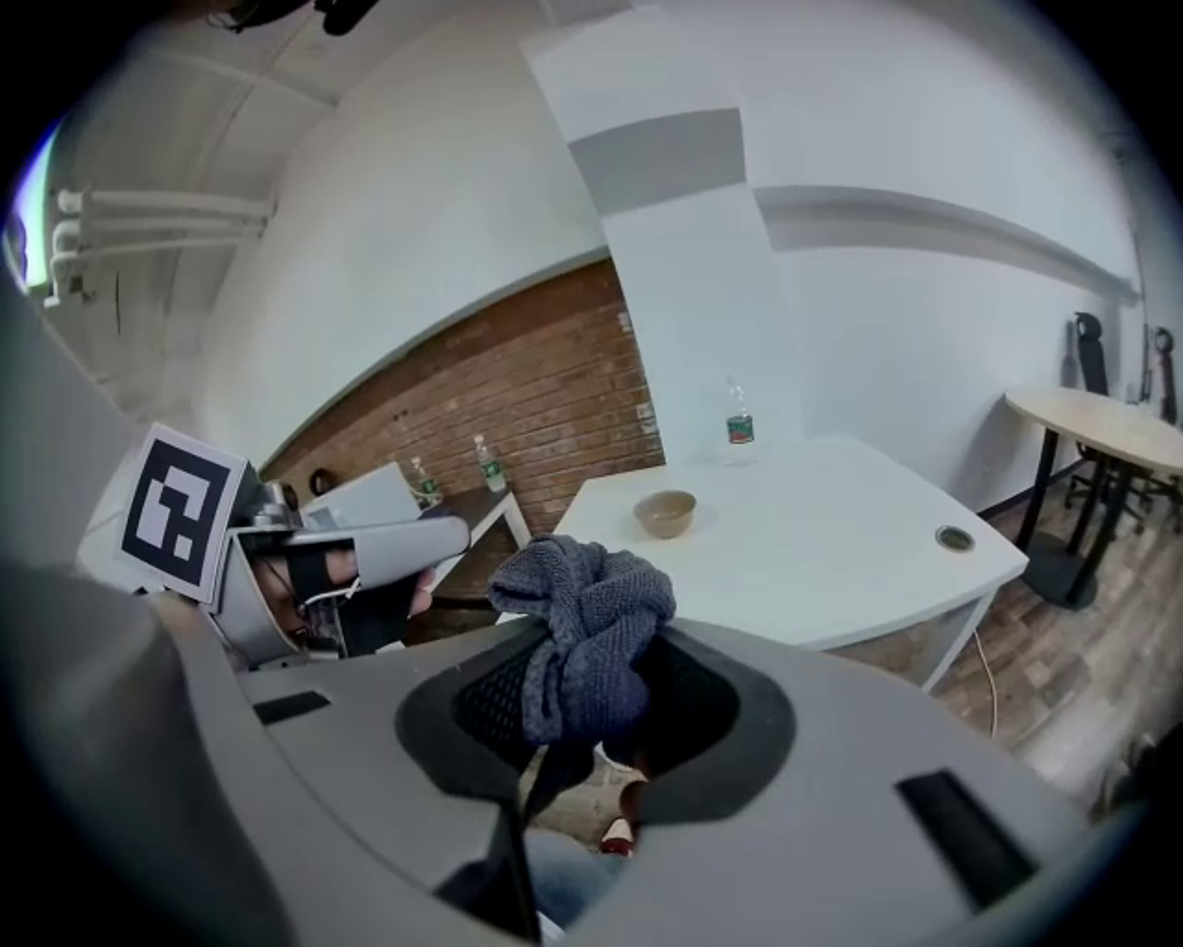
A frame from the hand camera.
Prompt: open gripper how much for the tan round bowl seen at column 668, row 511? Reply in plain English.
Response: Maybe 10.3 centimeters.

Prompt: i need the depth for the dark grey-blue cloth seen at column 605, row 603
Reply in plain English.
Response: Roughly 8.7 centimeters from the viewpoint.

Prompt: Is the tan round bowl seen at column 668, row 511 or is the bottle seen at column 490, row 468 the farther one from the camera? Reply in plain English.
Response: That's the bottle.

